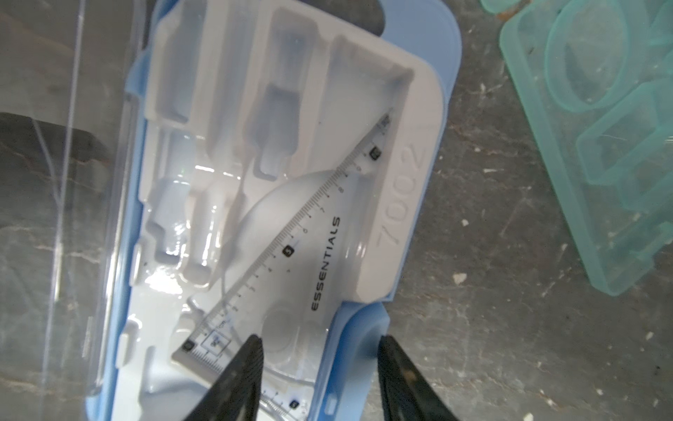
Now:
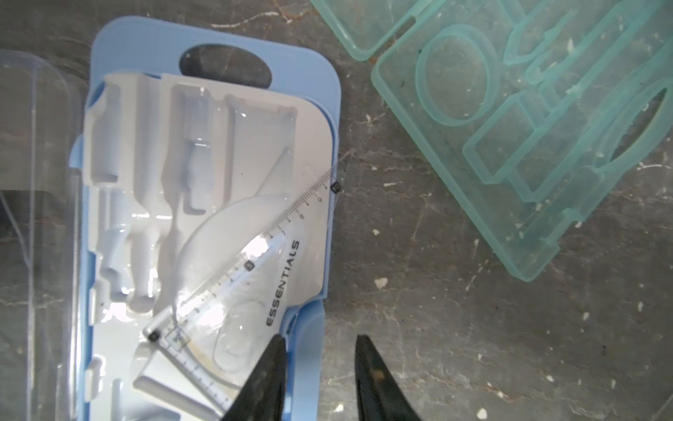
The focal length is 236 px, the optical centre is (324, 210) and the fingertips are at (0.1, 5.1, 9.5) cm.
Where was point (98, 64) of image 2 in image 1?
out of view
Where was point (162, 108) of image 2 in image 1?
[258, 36]
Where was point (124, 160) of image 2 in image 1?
[200, 96]
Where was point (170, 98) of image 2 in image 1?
[269, 24]
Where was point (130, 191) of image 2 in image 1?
[200, 137]
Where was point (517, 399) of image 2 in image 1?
[565, 408]
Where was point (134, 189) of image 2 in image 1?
[206, 135]
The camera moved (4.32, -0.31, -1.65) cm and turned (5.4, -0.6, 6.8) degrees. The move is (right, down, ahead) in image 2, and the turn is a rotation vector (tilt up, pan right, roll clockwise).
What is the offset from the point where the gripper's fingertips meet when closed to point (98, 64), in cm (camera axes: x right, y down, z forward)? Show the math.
Match in image 1: out of view, so can't triangulate
Depth by eye ≈ 9.1 cm
Right of the camera ≈ -8.7 cm
Down from the camera ≈ -5.3 cm
Offset = (right, down, depth) − fingertips = (-8.7, -5.3, 9.1) − (0.1, 5.1, 9.5) = (-8.8, -10.4, -0.4) cm
Between the fingers? no
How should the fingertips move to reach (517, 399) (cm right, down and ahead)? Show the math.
Match in image 1: (565, 408)
Lens distortion: small
With the camera's turn undone = (565, 408) rotated by (-5.4, 0.6, -6.8) degrees = (616, 418)
Shift in x = 616 − 517 = 99 px
Pixels from centre = 616 − 324 = 292 px
Depth = (focal length × move right − pixels from centre × move ahead) / shift = (236 × 4.32 − 292 × (-1.65)) / 99 = (1019.52 − (-481.8)) / 99 = 1501.32 / 99 = 15.2 cm
Right of the camera ≈ 12.6 cm
Down from the camera ≈ 11.3 cm
Offset = (right, down, depth) − fingertips = (12.6, 11.3, 15.2) − (0.1, 5.1, 9.5) = (12.5, 6.2, 5.7) cm
Between the fingers? no
